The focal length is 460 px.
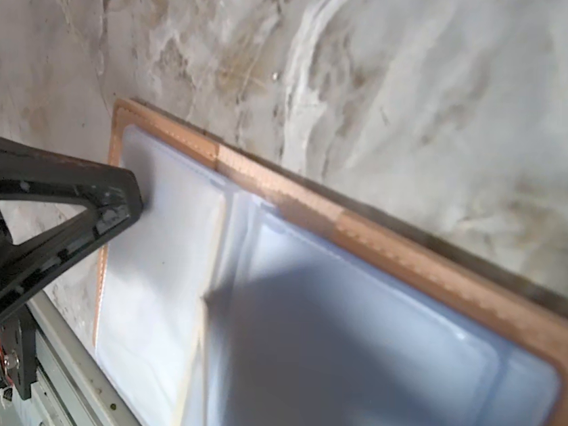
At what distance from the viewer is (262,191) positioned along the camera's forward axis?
0.384 ft

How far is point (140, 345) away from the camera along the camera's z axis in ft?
0.54

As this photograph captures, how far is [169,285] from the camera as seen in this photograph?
0.481 ft

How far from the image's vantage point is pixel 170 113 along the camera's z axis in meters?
0.14

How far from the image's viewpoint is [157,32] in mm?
143

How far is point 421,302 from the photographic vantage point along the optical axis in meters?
0.09

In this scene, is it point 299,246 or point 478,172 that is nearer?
point 478,172

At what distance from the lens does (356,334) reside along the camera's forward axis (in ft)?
0.33

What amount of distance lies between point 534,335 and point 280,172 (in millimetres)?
61

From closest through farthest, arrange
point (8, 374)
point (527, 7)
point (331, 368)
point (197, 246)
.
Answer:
point (527, 7), point (331, 368), point (197, 246), point (8, 374)

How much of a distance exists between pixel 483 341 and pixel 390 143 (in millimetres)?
38

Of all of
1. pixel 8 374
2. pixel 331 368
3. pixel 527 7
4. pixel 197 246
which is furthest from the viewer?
pixel 8 374

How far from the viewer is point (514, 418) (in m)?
0.08

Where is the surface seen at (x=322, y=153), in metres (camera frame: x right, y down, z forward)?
(0.008, -0.012, 0.106)

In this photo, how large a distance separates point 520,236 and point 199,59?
9.0 cm

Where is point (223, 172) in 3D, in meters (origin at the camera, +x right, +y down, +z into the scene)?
(-0.017, -0.010, 0.126)

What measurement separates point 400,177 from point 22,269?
115mm

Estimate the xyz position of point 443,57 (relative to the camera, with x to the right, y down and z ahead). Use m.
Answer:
(0.026, -0.025, 0.087)

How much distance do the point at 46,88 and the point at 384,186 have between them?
0.606 feet

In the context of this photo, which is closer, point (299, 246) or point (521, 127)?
point (521, 127)

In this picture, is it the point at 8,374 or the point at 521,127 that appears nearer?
the point at 521,127

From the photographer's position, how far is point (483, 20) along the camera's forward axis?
0.270 feet
